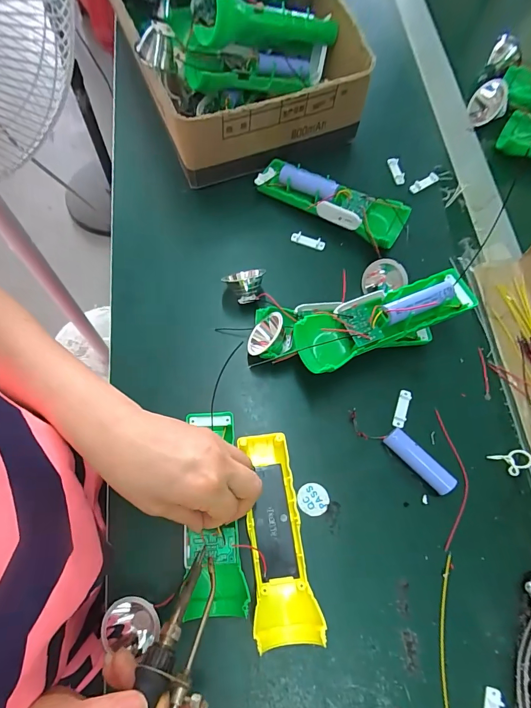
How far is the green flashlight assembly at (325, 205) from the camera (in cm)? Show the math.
Edges: (267, 166), (401, 232)
Actual size ~ 16.6 cm
Size in pixels = sqrt((401 - 267)**2 + (232 - 166)**2) = 149 px
Focal length ~ 370 px
Depth = focal length * actual size / size in pixels = 370 * 16.6 / 149 = 41.2 cm
